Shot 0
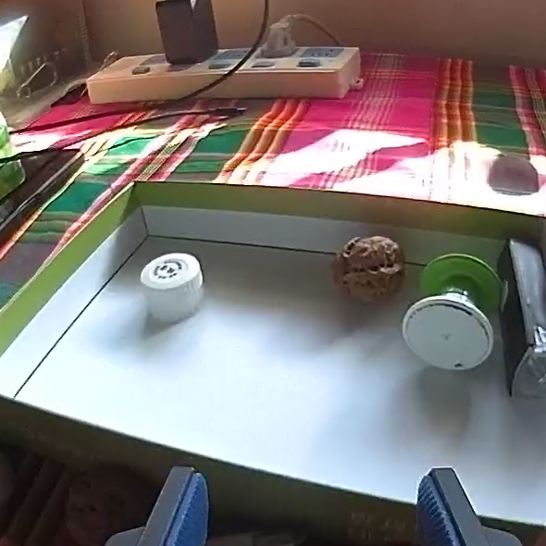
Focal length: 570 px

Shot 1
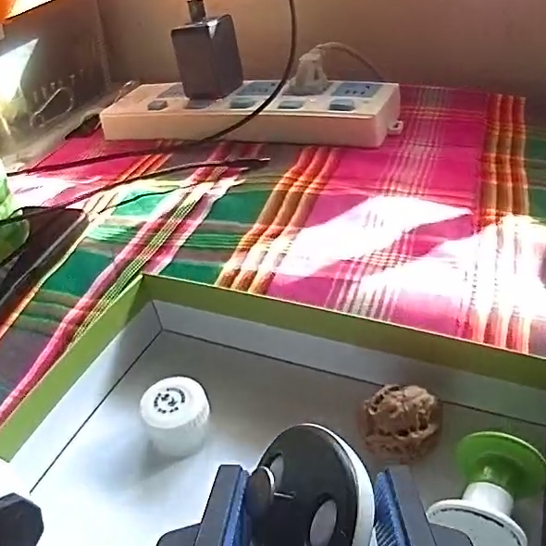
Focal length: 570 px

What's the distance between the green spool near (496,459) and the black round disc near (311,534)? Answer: 90mm
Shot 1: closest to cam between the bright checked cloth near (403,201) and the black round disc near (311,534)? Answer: The black round disc
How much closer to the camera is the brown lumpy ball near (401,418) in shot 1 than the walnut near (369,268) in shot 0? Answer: 38mm
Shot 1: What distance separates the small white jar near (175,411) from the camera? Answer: 209mm
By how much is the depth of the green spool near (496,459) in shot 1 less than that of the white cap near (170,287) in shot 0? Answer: 63mm
